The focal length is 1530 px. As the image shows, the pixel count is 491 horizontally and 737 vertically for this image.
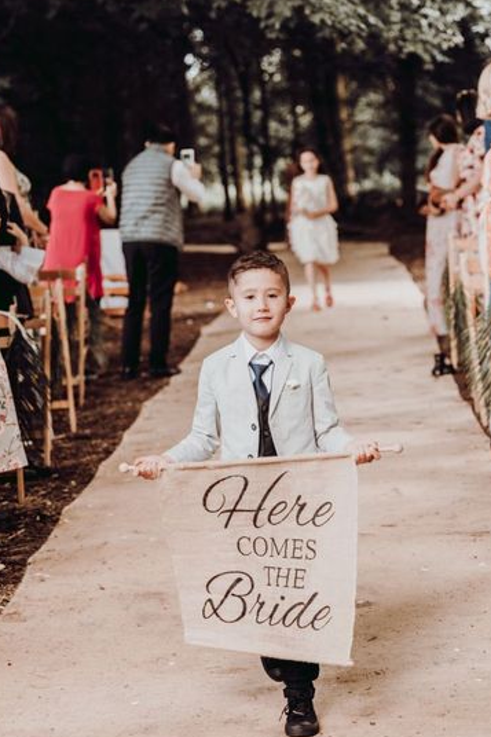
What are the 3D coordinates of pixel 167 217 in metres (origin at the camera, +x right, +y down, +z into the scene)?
(-0.60, -1.15, 11.67)

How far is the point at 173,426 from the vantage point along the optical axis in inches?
372

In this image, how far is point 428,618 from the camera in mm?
5412

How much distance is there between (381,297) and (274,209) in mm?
15680

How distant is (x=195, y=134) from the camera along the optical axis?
37.4 metres

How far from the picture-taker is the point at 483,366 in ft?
28.0

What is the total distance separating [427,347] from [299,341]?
115 centimetres

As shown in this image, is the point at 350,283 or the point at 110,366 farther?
the point at 350,283

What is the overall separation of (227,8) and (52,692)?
17.6 m

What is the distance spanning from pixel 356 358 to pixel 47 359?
12.4ft

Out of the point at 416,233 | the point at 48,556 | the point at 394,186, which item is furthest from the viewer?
the point at 394,186

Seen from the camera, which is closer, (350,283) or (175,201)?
(175,201)

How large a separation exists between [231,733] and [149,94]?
63.5ft

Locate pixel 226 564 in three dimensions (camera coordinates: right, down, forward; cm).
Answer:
(-6, 56, 440)

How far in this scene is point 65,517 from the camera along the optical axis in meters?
7.24

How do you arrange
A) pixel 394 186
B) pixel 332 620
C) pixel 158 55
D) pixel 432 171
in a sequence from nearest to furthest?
pixel 332 620 → pixel 432 171 → pixel 158 55 → pixel 394 186

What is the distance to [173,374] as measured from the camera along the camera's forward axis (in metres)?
12.0

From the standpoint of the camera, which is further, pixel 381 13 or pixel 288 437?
pixel 381 13

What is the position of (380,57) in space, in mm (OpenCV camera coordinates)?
(2430, -5616, 27345)

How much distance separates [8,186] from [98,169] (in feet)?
12.5

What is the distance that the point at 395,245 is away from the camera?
24812mm

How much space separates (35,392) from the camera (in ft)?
25.5

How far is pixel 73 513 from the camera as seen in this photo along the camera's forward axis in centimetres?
731
